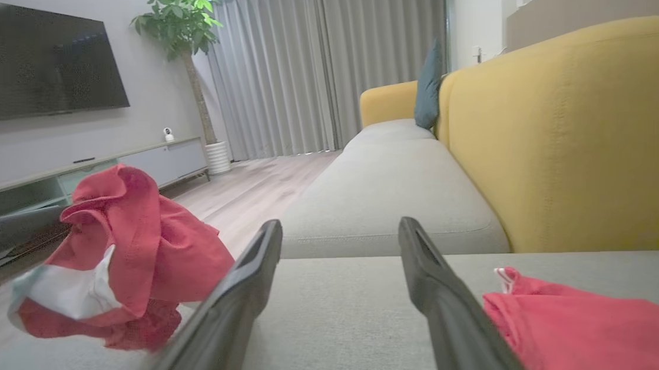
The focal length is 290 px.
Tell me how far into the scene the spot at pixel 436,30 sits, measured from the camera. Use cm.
334 centimetres

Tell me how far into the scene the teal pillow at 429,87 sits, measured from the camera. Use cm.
172 centimetres

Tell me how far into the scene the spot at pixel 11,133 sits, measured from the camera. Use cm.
192 centimetres

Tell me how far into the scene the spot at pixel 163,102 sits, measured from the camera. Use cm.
320 centimetres

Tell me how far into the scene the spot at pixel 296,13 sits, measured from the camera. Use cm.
362 centimetres

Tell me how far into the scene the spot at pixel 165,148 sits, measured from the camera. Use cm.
269 centimetres

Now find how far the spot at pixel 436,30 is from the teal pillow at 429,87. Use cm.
209 centimetres

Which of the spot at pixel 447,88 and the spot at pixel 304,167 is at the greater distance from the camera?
the spot at pixel 304,167

